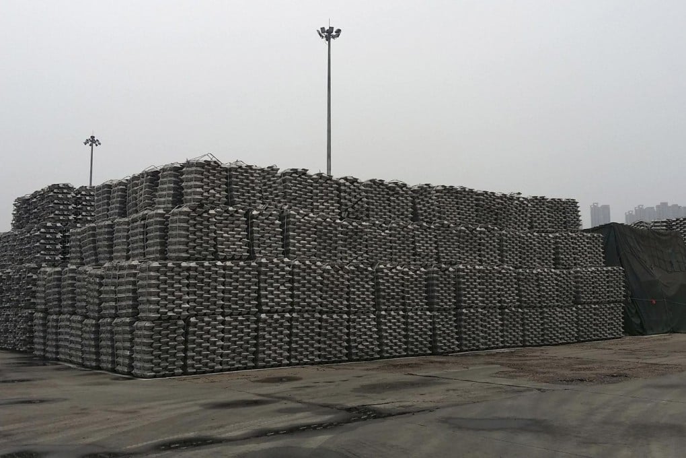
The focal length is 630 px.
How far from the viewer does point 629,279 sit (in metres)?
28.2

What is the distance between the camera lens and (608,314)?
83.5 ft

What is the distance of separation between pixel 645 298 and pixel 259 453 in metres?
25.5

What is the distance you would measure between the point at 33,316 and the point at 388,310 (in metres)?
12.2

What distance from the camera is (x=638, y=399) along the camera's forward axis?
37.4 feet

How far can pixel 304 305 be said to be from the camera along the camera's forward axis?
57.5 feet

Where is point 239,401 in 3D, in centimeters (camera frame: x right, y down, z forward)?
(-188, 313, 1145)

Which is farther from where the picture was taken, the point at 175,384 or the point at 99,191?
the point at 99,191

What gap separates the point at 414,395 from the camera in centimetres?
1207

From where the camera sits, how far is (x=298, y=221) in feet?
58.8

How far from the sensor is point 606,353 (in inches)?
788

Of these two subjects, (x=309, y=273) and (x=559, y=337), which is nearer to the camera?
(x=309, y=273)

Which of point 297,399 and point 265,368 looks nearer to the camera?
point 297,399

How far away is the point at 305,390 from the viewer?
12.8 metres

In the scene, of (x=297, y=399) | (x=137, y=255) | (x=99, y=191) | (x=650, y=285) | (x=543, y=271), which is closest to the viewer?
(x=297, y=399)

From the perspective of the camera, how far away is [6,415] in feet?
33.8

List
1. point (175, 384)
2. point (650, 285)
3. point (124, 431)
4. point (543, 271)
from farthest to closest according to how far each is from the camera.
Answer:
point (650, 285), point (543, 271), point (175, 384), point (124, 431)

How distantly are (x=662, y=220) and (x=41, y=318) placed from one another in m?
31.3

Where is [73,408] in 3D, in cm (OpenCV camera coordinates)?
(-466, 310, 1091)

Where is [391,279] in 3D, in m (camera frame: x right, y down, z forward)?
(1.52, 1.58, 19.66)

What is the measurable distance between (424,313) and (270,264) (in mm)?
5906

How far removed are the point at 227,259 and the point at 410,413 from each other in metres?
7.87

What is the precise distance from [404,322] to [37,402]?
36.6ft
